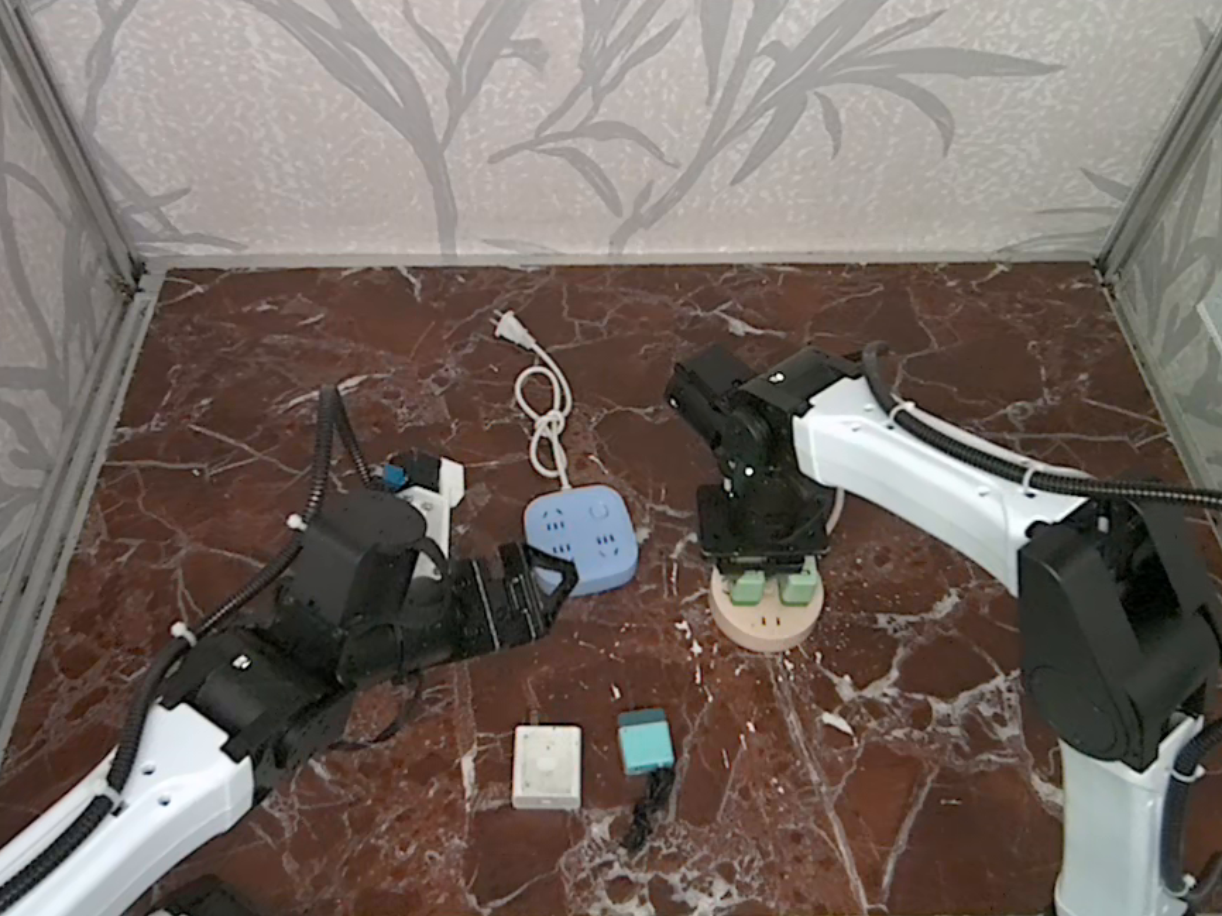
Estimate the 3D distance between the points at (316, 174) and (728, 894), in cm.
84.4
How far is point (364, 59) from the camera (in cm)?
107.4
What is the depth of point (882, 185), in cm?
121.2
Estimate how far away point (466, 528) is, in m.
1.014
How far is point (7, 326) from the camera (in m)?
1.046
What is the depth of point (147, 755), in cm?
51.8
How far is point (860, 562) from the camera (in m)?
0.993
